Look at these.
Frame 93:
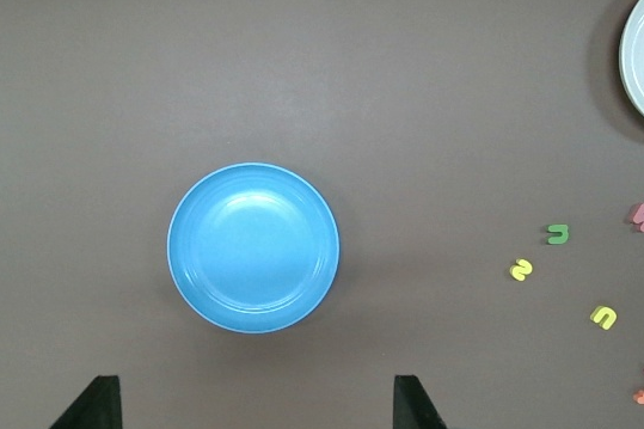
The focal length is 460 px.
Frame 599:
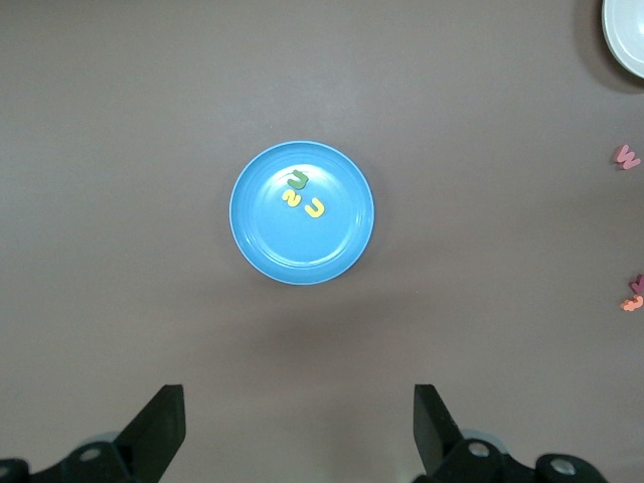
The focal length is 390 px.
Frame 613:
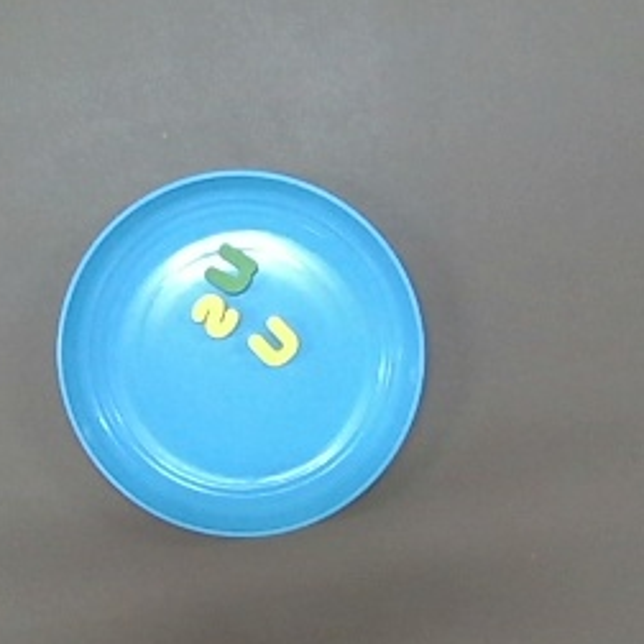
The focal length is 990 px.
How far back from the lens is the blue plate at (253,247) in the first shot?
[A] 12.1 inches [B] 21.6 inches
[B]
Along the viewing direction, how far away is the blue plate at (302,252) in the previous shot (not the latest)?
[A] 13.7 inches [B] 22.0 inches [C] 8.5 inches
[B]
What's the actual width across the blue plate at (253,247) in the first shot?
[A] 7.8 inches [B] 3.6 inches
[A]
